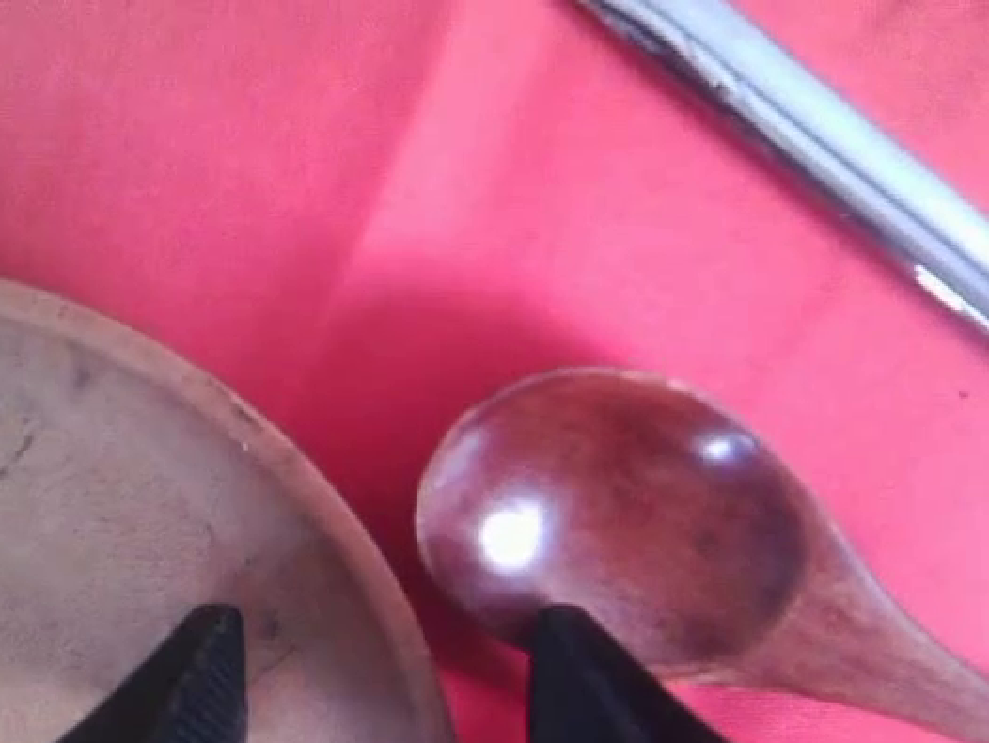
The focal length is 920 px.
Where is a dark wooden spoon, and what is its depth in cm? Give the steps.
Pixel: (598, 490)
Edges: (691, 675), (747, 431)
Size in pixels = √((747 − 691)² + (675 − 431)²) = 250 px
Physical size ≈ 3.4 cm
Depth = focal length × physical size / size in pixels = 920 × 3.4 / 250 = 12.5 cm
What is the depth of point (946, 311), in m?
0.119
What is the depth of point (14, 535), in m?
0.126
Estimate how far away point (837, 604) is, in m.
0.118
